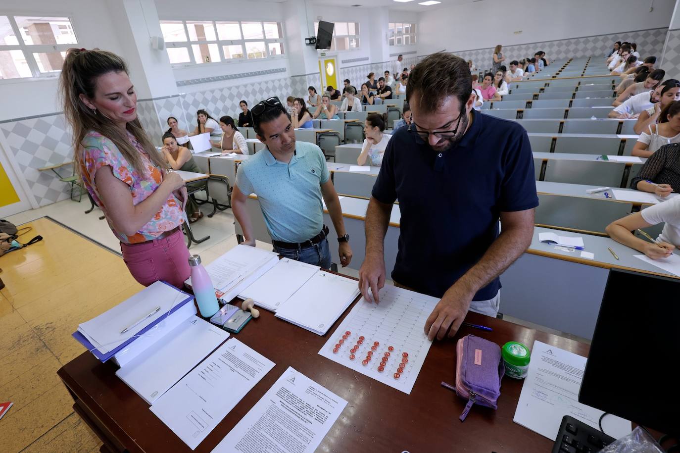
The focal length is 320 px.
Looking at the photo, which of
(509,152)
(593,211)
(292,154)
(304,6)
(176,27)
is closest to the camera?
(509,152)

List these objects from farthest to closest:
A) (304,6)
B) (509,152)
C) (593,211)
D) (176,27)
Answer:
(304,6)
(176,27)
(593,211)
(509,152)

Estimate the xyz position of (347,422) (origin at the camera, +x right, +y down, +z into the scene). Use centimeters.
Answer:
(2, 48, 78)

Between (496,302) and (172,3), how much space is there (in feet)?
28.5

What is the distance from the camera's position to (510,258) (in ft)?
3.45

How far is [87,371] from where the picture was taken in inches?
39.4

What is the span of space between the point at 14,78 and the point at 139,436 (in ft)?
23.1

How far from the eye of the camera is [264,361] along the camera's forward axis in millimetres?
965

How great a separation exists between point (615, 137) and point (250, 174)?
154 inches

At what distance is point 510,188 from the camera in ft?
3.47

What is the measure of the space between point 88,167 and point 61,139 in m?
6.27

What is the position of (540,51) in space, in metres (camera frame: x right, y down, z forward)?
(7.60, -6.62, 12.12)

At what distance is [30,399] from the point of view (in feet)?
6.57

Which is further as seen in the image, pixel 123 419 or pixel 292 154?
pixel 292 154

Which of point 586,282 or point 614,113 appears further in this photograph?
point 614,113

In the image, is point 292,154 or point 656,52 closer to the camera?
point 292,154

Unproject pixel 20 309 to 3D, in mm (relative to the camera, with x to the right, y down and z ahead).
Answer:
(-2918, 755, 2924)

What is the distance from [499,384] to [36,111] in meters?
7.54

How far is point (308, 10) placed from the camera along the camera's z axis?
30.5 feet

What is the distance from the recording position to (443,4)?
560 inches

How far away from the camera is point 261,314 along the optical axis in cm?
116

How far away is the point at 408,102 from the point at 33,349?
3177 mm

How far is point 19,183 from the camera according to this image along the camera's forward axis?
541cm
